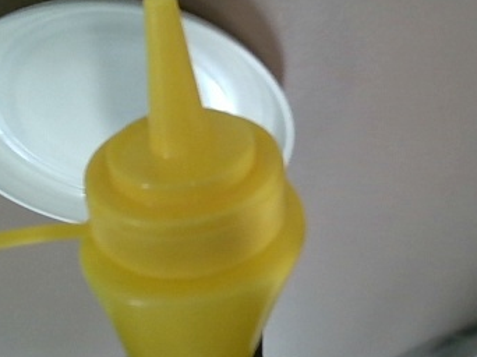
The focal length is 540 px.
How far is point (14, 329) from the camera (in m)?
0.583
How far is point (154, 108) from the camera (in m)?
0.089
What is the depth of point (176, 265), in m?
0.083
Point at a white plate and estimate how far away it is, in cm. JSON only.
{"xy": [49, 78], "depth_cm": 30.3}
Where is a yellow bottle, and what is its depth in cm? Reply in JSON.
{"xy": [191, 244], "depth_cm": 8.3}
